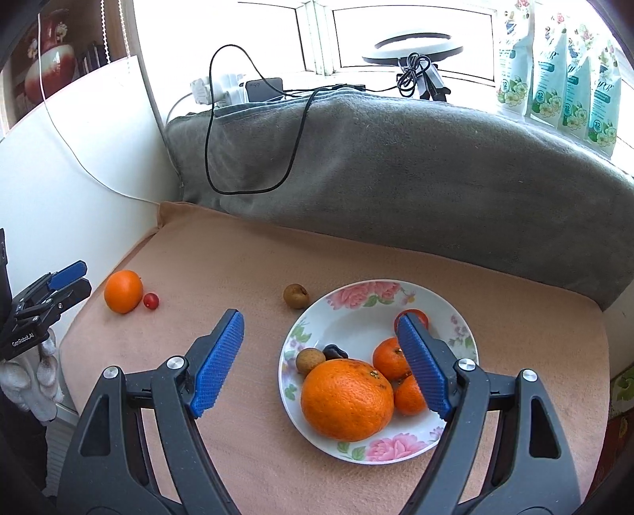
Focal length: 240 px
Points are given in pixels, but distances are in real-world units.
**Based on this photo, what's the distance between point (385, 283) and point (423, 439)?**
approximately 6.2 inches

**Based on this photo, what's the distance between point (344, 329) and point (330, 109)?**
approximately 8.9 inches

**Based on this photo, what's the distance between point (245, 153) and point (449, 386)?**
approximately 12.7 inches

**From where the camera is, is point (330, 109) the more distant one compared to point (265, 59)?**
no

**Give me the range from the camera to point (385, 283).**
approximately 9.6 inches

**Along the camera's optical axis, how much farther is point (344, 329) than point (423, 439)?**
approximately 4.1 inches

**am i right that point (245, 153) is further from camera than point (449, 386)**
yes

